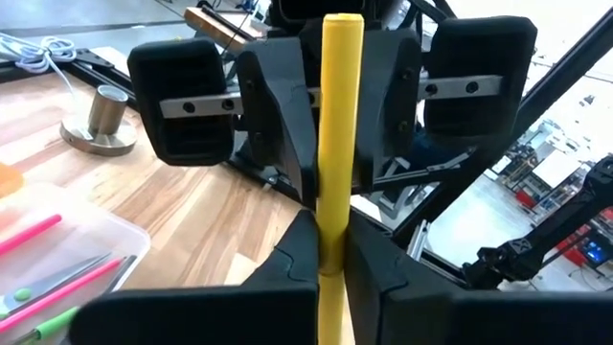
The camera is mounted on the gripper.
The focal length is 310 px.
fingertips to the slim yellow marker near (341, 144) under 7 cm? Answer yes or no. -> Yes.
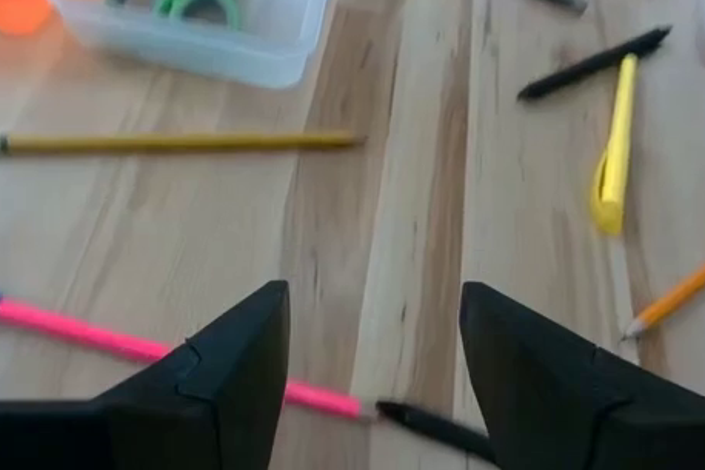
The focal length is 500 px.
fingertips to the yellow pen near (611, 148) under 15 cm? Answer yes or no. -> No.
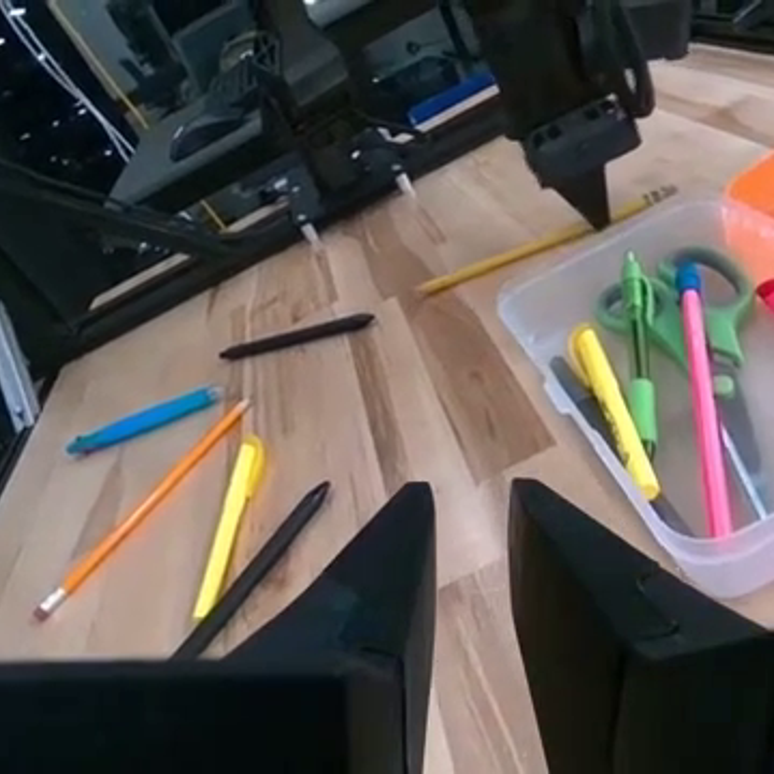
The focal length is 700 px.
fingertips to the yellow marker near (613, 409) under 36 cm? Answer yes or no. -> Yes.
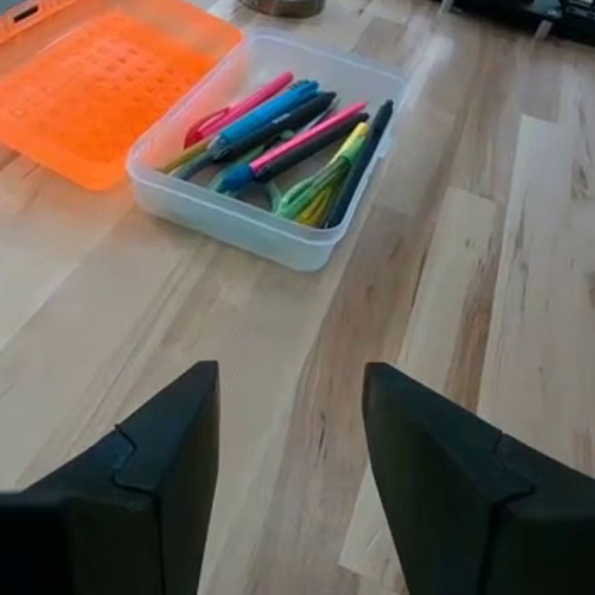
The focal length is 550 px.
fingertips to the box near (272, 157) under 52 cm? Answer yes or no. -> Yes.
